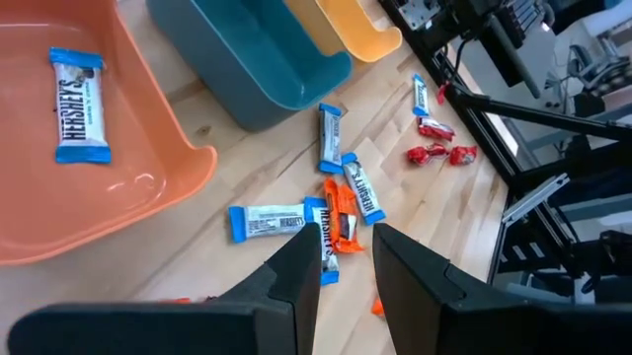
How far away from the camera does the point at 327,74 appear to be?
381mm

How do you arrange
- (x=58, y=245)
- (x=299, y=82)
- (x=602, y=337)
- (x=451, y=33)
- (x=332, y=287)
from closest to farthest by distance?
(x=602, y=337), (x=58, y=245), (x=332, y=287), (x=299, y=82), (x=451, y=33)

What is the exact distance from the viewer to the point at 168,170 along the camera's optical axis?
0.887 ft

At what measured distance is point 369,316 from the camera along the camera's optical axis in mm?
363

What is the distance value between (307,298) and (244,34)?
38.0 cm

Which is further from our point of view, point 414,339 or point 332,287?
point 332,287

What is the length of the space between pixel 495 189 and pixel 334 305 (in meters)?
0.480

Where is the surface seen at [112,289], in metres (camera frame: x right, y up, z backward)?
(-0.152, -0.080, -0.232)

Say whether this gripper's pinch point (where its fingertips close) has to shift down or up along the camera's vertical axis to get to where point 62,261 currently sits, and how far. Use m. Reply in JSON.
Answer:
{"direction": "down", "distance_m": 0.038}

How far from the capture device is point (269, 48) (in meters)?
0.397

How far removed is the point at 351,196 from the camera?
393 mm

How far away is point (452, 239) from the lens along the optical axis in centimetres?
50.9

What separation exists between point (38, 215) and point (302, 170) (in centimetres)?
23.7

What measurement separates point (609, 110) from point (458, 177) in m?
4.494

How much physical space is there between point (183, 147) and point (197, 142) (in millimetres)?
61

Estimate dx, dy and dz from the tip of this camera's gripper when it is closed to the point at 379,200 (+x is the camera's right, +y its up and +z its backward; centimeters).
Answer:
(7.3, -0.8, -32.6)

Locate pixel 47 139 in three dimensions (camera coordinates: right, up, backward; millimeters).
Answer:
(-201, 30, -234)

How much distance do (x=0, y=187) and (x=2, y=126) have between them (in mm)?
45

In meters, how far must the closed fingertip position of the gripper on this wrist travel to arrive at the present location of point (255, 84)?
0.200

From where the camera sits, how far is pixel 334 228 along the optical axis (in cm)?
35.4

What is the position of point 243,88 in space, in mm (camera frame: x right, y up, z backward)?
(-67, 82, -285)

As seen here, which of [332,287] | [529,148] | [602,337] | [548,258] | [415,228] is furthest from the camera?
[529,148]

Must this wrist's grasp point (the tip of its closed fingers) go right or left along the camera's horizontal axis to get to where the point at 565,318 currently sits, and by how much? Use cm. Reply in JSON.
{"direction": "right", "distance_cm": 1.7}

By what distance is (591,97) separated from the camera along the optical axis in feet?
12.964

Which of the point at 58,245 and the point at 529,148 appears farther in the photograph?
the point at 529,148

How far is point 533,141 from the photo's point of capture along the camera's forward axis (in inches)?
129.73

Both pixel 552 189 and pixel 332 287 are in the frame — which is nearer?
pixel 332 287
